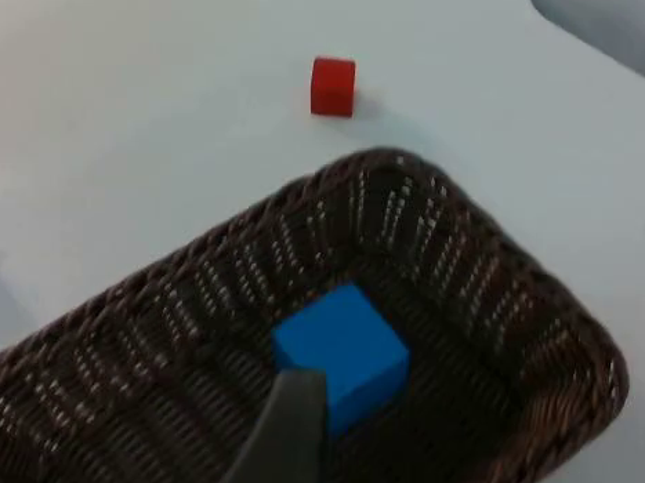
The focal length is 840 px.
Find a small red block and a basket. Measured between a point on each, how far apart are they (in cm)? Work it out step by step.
Small red block: pixel (333, 79), depth ≈ 56.1 cm
Basket: pixel (127, 403), depth ≈ 44.4 cm
Offset across the image ≈ 21.9 cm
Depth offset = 56.1 - 44.4 = 11.7 cm
Total distance = sqrt(offset across the image^2 + depth offset^2) = sqrt(21.9^2 + 11.7^2) = 24.8 cm
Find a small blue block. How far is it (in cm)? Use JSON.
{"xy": [339, 337], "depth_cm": 40.9}
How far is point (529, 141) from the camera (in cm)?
57.0
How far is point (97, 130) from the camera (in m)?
0.573
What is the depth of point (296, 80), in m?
0.602
